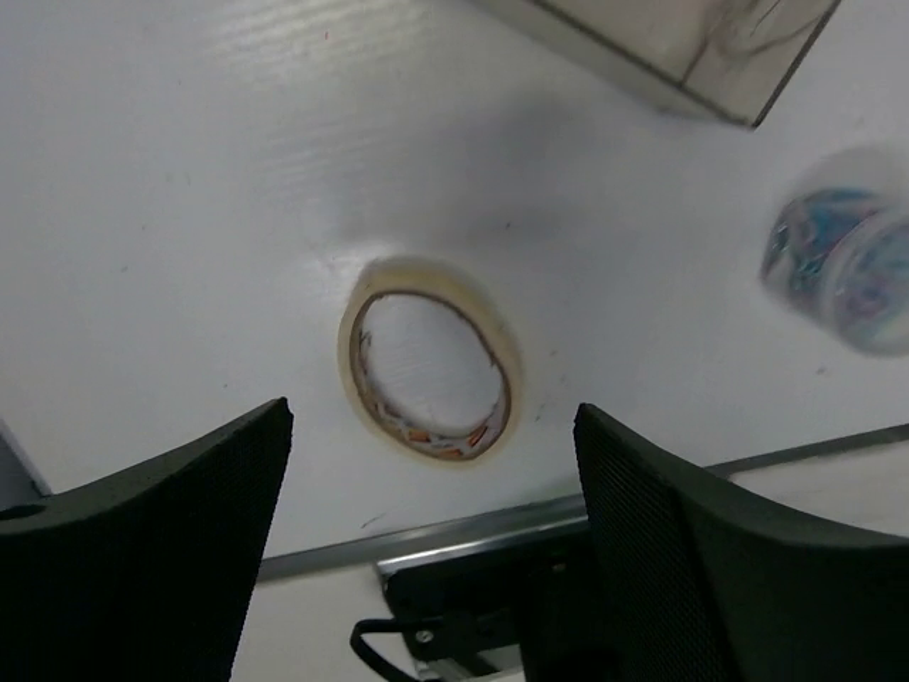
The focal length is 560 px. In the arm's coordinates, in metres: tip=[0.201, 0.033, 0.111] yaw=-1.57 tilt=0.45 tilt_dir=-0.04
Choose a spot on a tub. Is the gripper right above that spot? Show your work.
Tub: at (850, 256)
Where the gripper would land: (437, 287)
Offset right in the image ≈ 0.154 m
Offset up in the image ≈ 0.024 m
Image right, in the arm's axes = (cos(yaw), sin(yaw)) = (cos(-1.57), sin(-1.57)) = (0.001, -1.000)
Image up, in the arm's axes = (-sin(yaw), cos(yaw)) = (1.000, 0.001)
Move = offset right × image right + offset up × image up = 0.154 × (0.001, -1.000) + 0.024 × (1.000, 0.001) = (0.024, -0.154) m
Goal = tip + move = (0.201, 0.033) + (0.024, -0.154) = (0.225, -0.121) m
Distance to move = √(0.024² + (-0.154)²) = 0.156 m
Lined up (within 0.02 m)? 0.156 ≥ 0.02, so no
